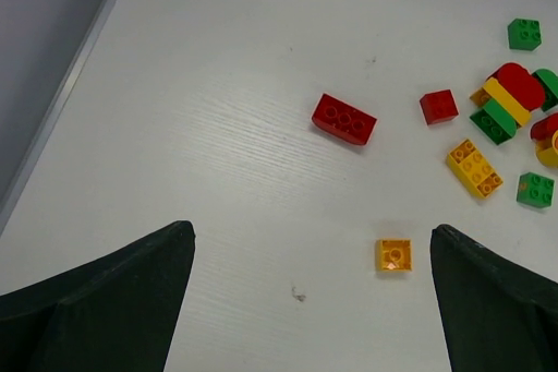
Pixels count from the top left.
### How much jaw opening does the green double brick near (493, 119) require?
4.7 centimeters

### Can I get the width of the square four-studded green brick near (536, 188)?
3.6 centimeters

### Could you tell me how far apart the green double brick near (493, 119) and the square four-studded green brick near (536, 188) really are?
9.1 centimeters

